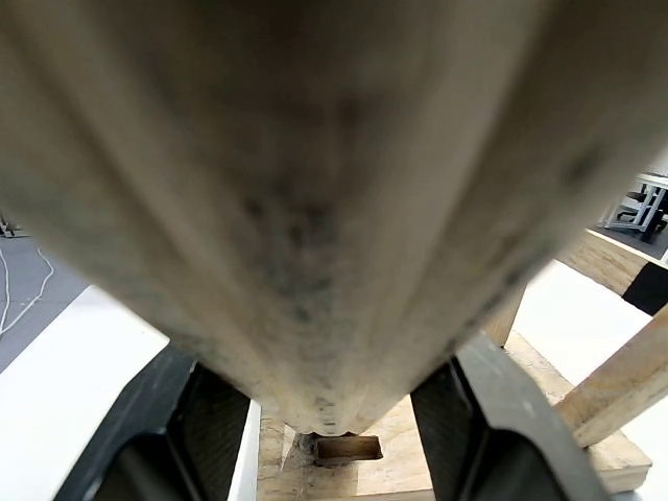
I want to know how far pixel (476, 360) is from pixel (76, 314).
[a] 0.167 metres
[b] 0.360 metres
b
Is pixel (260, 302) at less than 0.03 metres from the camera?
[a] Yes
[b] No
b
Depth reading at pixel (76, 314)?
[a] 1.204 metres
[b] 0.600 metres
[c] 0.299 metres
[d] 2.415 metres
c
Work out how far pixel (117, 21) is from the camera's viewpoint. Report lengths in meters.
0.024 metres
